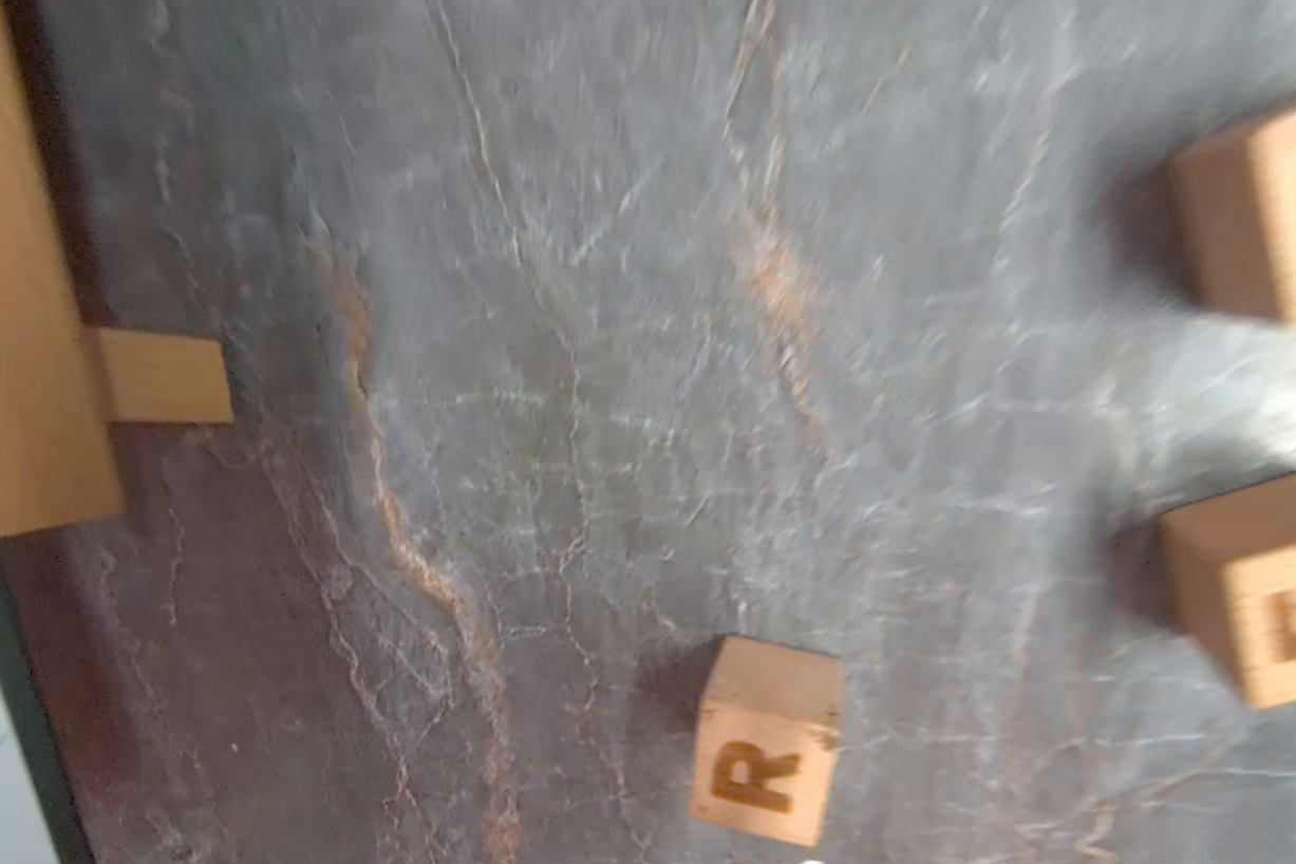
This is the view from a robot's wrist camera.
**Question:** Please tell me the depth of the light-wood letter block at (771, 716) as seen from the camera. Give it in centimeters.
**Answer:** 15.2cm.

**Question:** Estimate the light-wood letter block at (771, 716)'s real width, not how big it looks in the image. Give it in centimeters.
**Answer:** 3.0cm.

